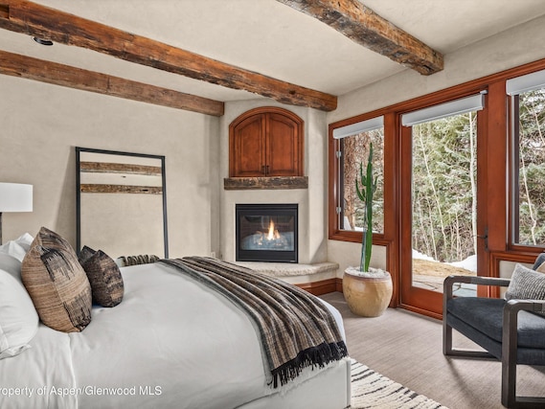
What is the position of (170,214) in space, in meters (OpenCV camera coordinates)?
(-1.32, 0.12, 4.03)

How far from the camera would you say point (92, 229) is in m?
3.46

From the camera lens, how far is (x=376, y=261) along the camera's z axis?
12.2ft

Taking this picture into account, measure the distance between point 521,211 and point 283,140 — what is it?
2.61 metres

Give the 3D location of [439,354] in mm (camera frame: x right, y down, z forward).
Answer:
(1235, 1119, 2427)

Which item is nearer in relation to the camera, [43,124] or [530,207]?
[530,207]

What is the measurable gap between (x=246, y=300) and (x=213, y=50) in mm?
2339

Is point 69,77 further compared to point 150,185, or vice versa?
point 150,185

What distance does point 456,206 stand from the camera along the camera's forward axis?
3155mm

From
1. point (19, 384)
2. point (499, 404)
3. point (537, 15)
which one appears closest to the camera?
point (19, 384)

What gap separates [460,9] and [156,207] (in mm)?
3504

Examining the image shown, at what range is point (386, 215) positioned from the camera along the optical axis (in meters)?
3.64

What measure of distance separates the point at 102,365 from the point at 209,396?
41cm

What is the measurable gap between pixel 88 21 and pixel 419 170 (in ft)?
10.8

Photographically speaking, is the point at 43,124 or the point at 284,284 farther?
the point at 43,124

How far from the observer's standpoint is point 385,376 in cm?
211

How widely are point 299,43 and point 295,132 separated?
144 centimetres

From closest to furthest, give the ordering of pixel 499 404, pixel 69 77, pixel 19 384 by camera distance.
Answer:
pixel 19 384, pixel 499 404, pixel 69 77

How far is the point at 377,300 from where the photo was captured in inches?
125

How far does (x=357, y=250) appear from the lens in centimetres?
394

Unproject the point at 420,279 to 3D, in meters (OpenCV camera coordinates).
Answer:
(1.55, 0.78, 3.42)

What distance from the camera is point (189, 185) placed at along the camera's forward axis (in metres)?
4.20

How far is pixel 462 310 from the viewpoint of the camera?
220cm
